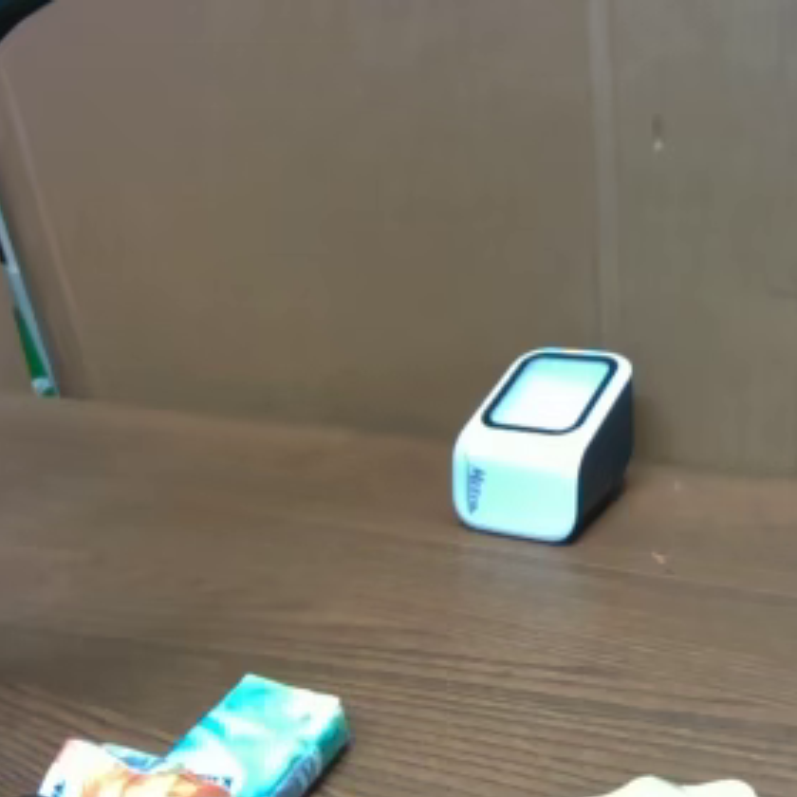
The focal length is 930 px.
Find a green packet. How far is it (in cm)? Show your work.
Position in the image: (268, 738)
Edges: (218, 703), (307, 792)
Size in the image = sqrt((307 - 218)^2 + (792 - 703)^2) = 126 px
Physical size: about 5.5 cm
Distance from the camera = focal length * physical size / size in the image = 930 * 5.5 / 126 = 40.6 cm
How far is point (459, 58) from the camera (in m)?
0.639
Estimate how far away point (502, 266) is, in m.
0.688
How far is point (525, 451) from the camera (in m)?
0.567
